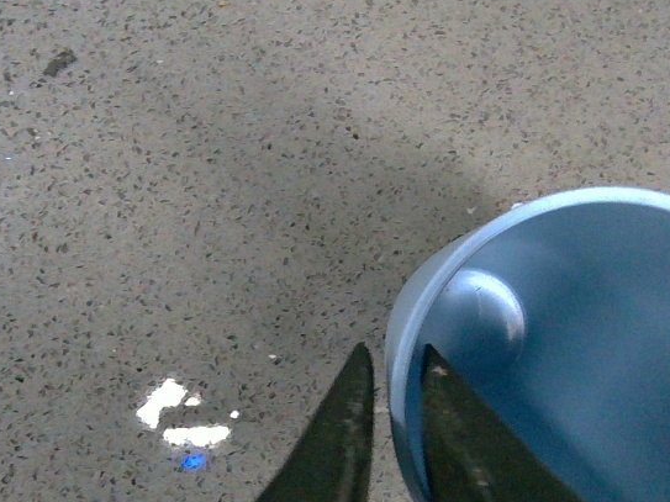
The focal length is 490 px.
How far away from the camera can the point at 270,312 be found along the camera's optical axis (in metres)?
0.185

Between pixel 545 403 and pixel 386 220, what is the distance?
8.9 centimetres

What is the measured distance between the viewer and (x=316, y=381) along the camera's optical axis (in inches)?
7.24

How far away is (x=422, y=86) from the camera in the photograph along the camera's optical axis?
8.27 inches

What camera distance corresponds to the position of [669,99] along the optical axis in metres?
0.229

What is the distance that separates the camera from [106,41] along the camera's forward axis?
0.637 ft

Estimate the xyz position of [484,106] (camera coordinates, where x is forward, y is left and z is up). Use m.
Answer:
(0.213, -0.064, 0.062)

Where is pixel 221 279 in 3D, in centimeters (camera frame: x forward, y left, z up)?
(18.5, 4.2, -1.1)

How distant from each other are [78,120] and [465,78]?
0.157 meters

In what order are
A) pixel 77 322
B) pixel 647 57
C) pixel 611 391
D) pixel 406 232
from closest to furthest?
pixel 611 391
pixel 77 322
pixel 406 232
pixel 647 57

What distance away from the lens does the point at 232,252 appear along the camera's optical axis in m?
0.187

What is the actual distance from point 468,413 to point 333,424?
0.021 m

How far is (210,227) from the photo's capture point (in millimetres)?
187

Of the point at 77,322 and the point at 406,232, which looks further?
the point at 406,232

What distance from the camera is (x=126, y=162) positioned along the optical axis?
0.613ft

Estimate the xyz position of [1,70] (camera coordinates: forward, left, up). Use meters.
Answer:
(0.187, 0.124, 0.067)

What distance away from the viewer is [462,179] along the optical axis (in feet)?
0.674

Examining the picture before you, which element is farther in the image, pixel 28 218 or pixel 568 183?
pixel 568 183

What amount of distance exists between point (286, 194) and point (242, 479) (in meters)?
0.107

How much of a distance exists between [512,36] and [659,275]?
0.495ft

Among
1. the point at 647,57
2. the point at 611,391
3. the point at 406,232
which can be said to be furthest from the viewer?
the point at 647,57

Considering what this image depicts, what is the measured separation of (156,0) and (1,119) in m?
0.074
